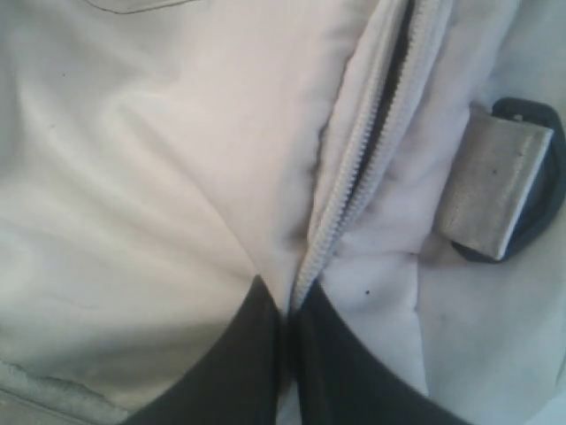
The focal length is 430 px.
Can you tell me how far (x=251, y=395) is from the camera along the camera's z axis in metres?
0.066

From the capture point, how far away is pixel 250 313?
0.094 m

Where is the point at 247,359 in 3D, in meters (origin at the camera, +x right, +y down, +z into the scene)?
(-0.006, 0.029, 0.077)

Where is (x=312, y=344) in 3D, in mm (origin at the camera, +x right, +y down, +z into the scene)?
(6, 28, 82)

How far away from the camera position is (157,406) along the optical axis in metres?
0.062

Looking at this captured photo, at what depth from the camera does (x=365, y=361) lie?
0.251 feet

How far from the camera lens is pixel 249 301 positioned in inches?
3.93

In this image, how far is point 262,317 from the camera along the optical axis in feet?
0.300

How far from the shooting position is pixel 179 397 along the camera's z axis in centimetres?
6.4

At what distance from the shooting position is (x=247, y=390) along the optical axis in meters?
0.067

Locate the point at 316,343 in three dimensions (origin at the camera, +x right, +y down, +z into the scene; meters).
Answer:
(0.006, 0.028, 0.082)

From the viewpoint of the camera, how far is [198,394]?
6.6 centimetres
